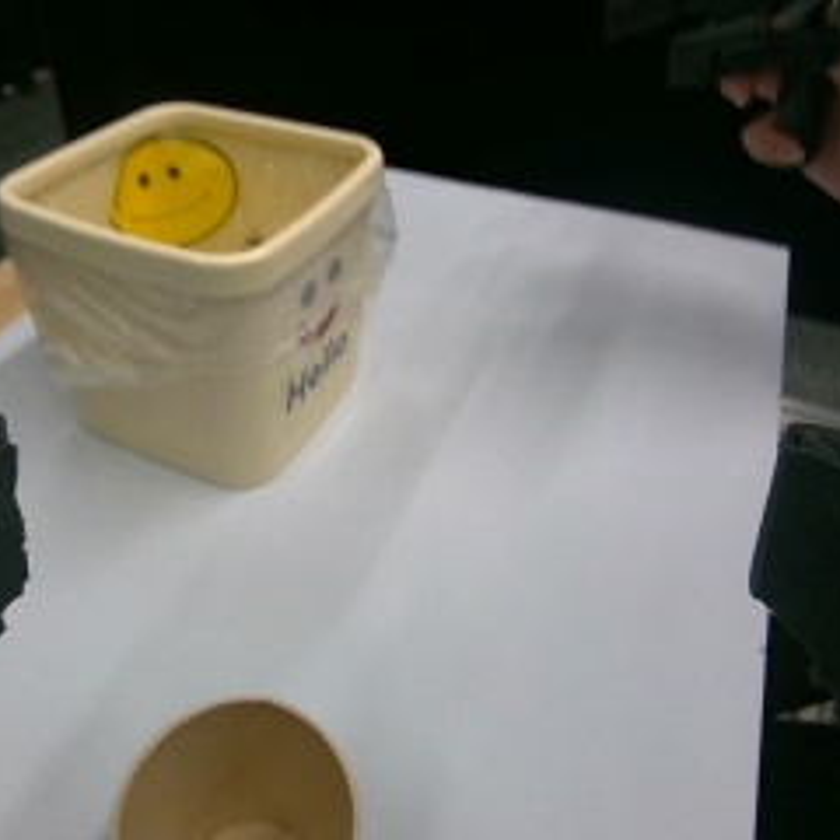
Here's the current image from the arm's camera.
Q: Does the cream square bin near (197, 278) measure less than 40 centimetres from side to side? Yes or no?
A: yes
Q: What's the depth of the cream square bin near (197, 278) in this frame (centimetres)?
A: 32.7 centimetres
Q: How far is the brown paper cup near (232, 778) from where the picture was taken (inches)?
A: 10.9 inches
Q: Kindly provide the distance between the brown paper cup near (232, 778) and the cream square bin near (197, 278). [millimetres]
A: 200 millimetres
